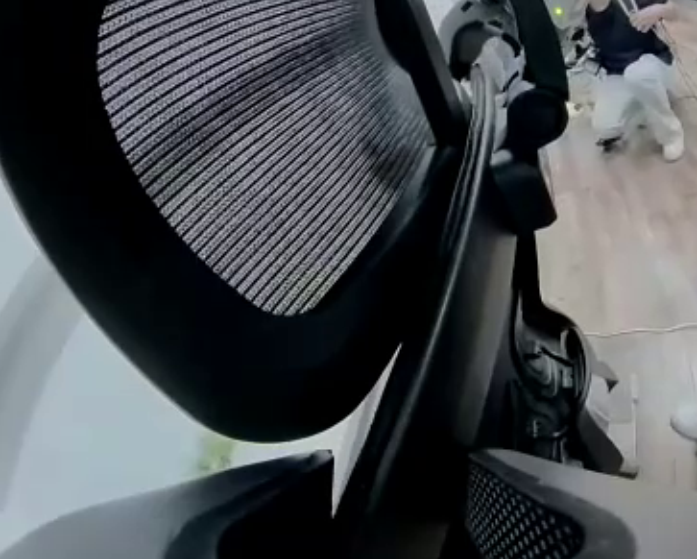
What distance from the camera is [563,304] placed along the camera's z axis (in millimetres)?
974

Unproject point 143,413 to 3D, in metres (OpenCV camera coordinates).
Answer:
(-0.647, 0.396, 0.769)

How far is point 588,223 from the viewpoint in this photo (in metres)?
1.058

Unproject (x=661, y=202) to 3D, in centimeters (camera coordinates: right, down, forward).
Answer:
(129.3, -36.4, 78.9)

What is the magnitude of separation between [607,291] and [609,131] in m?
0.980

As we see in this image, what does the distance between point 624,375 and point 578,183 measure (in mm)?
1067

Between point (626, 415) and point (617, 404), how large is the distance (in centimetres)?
4.8

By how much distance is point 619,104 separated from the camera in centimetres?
99.5

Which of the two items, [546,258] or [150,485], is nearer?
[150,485]

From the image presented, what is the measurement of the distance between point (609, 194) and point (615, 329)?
722 millimetres

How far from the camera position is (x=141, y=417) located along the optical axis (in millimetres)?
762

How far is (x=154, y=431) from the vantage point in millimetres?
771

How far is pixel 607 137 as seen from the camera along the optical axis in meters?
1.126

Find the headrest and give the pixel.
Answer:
[223, 139]

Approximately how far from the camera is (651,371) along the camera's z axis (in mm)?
577

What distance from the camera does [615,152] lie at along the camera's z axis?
1.104 metres
